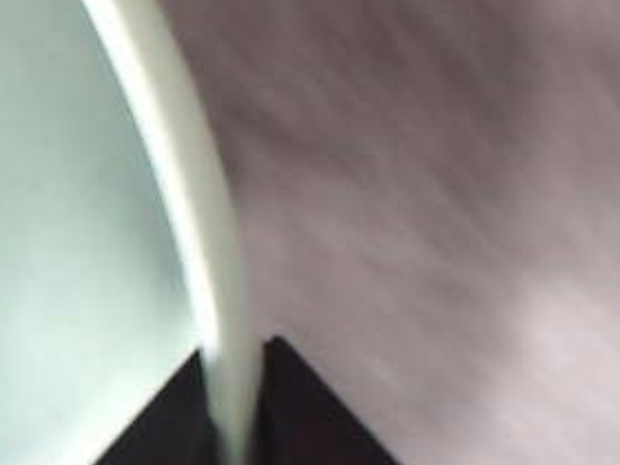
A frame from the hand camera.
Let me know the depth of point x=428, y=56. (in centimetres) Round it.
Close to 14 cm.
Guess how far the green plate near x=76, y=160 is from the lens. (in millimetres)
It's roughly 141 mm from the lens.
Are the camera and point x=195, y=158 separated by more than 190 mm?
No
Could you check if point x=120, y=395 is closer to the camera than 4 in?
No
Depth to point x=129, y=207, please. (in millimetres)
The depth is 140 mm.
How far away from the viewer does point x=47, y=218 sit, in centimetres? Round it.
15 cm or so.
